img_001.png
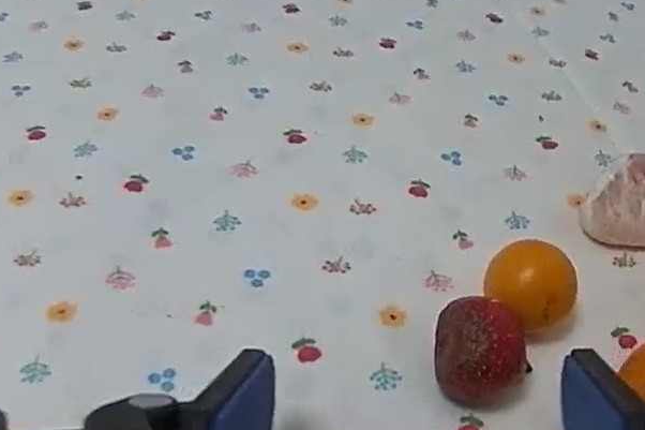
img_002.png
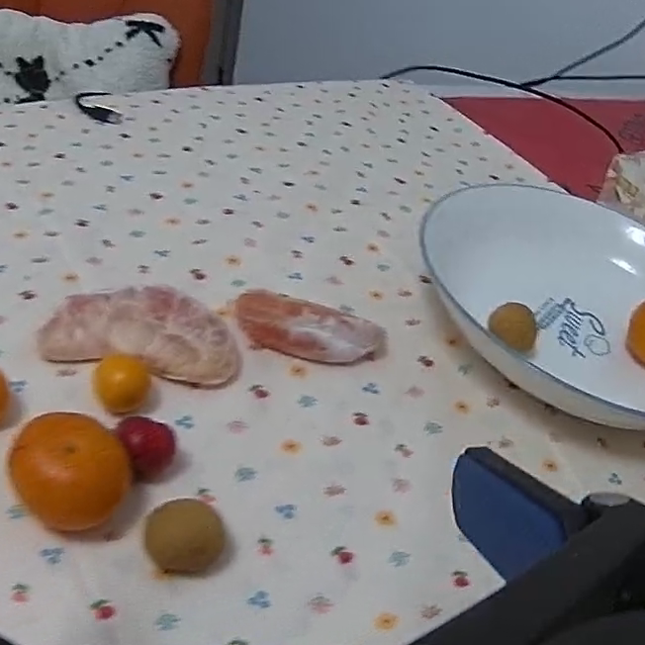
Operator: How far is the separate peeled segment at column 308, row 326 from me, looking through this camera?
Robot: 334 mm
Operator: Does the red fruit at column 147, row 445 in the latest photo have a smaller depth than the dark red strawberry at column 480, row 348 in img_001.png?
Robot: no
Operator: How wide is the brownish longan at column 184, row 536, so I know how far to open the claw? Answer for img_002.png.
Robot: 29 mm
